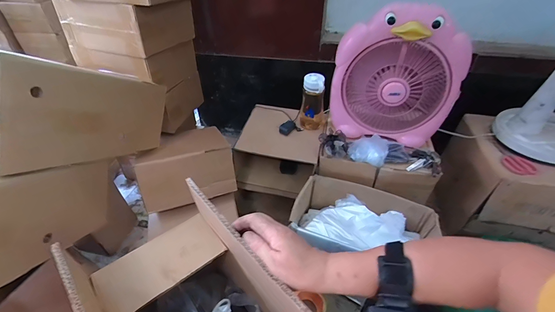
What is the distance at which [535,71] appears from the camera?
2.612 ft

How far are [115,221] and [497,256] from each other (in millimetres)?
922

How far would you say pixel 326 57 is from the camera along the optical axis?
37.28 inches

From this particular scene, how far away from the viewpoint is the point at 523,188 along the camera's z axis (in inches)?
27.70

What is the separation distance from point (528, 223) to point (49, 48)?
7.477 ft

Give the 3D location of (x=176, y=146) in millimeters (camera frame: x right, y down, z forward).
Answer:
(-294, -27, 812)

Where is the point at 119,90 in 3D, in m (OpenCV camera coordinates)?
(-0.352, -0.146, 0.620)

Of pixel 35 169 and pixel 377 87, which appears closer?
pixel 35 169

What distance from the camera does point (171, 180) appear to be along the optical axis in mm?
742

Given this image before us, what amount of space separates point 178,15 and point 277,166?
0.552 metres

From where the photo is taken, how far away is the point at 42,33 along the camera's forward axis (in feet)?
4.993

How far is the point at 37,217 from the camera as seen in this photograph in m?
0.515

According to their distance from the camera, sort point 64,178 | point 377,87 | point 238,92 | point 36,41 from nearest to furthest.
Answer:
point 64,178, point 377,87, point 238,92, point 36,41

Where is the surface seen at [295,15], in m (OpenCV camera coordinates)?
(0.089, -0.698, 1.379)

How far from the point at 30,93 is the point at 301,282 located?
51.7 centimetres

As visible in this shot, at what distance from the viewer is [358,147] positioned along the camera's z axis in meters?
0.757

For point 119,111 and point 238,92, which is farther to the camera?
point 238,92

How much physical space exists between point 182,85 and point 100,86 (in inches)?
14.08

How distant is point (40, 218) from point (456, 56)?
3.105 feet

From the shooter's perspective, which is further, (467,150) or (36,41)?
(36,41)

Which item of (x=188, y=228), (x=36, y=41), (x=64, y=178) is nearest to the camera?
(x=188, y=228)

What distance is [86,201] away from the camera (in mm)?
611

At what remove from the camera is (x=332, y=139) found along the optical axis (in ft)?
2.506
